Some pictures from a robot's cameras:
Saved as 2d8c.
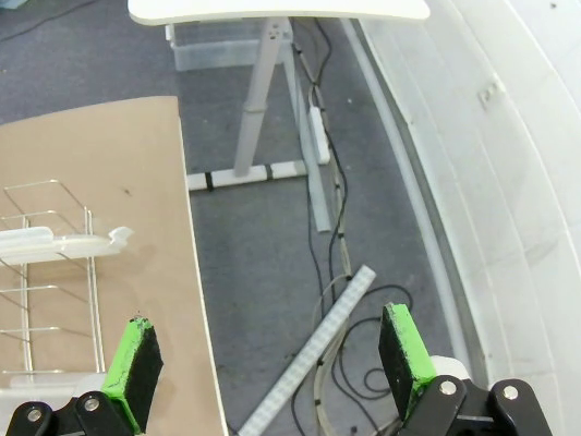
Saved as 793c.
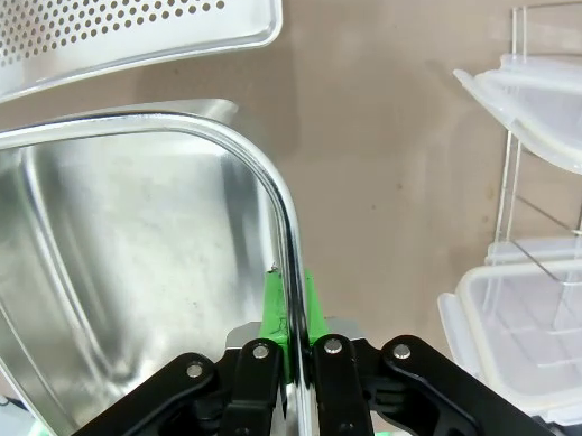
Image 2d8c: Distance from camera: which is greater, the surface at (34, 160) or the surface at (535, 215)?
surface at (535, 215)
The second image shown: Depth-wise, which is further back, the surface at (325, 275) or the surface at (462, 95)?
surface at (325, 275)
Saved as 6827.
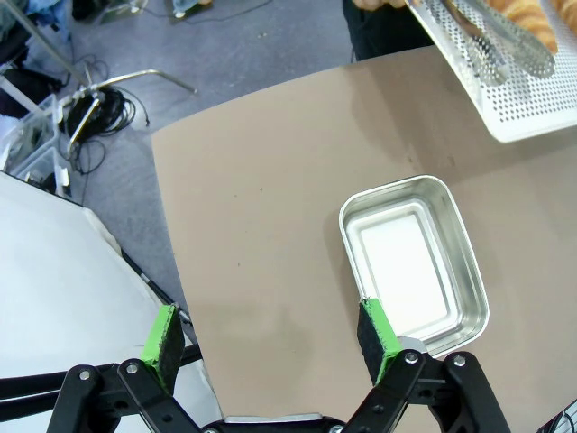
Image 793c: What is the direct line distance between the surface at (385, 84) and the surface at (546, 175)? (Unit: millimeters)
160
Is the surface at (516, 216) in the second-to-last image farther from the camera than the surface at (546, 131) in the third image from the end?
nope
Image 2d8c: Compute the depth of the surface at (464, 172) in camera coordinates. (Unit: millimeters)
1326
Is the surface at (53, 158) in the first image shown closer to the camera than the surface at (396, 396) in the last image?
nope
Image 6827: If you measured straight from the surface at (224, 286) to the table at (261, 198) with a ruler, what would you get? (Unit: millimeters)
118
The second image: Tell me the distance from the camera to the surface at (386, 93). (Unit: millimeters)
287
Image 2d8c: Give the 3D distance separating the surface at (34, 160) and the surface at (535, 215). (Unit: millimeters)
1237
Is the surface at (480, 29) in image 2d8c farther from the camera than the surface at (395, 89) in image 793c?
yep
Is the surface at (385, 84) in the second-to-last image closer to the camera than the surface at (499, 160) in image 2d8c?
yep
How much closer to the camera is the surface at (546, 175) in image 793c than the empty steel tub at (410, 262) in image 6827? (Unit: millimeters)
68
